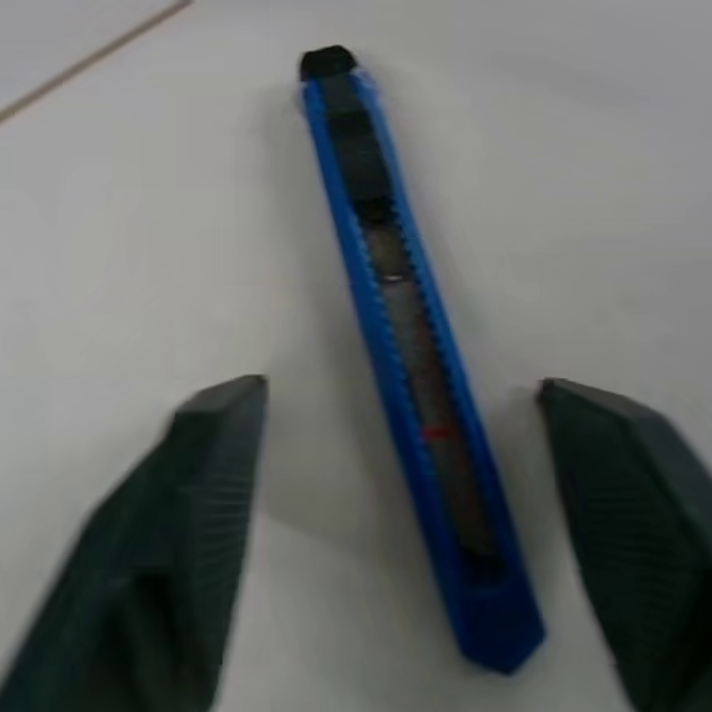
<question>will need to grip the slim blue pen-shaped cutter, how wide is it
Use centimeters.</question>
<answer>~1.5 centimetres</answer>
<question>What distance separates the slim blue pen-shaped cutter from the camera, in centimeters?</question>
<answer>~10.3 centimetres</answer>
